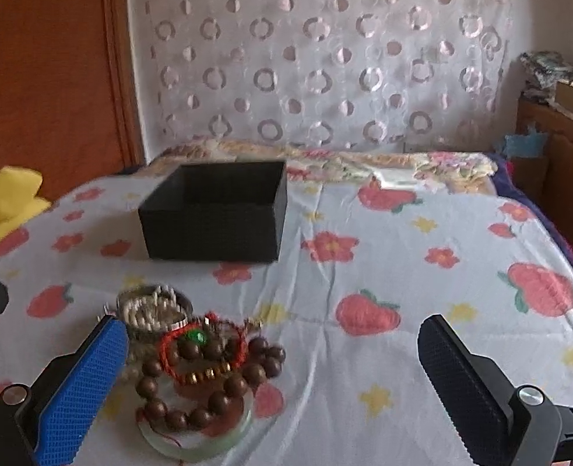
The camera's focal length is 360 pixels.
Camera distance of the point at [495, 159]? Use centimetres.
129.6 cm
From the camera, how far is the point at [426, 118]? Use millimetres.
1977 mm
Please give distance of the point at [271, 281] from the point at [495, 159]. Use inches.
54.1 in
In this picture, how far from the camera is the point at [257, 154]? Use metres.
1.462 m
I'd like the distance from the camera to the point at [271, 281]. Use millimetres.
302 mm
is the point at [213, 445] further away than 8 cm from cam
yes
